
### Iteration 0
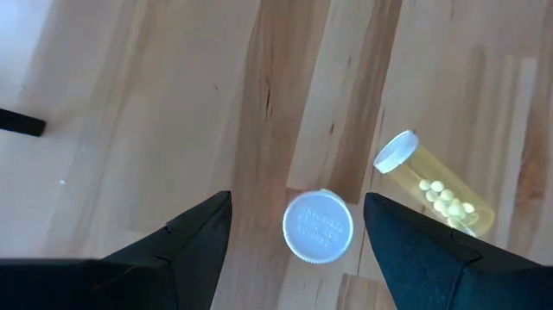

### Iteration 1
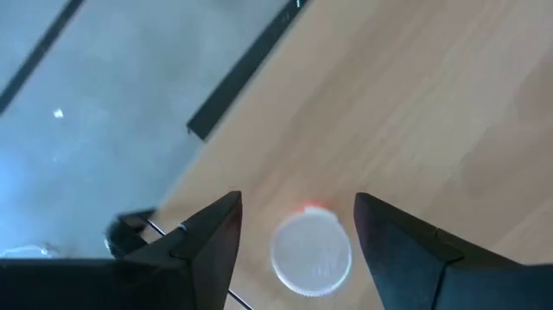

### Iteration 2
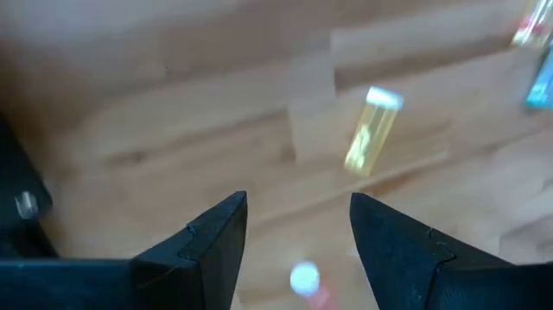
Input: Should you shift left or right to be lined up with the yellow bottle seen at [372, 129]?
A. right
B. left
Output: A. right
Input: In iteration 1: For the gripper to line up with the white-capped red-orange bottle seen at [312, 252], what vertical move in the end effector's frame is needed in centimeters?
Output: Down 0.3 cm.
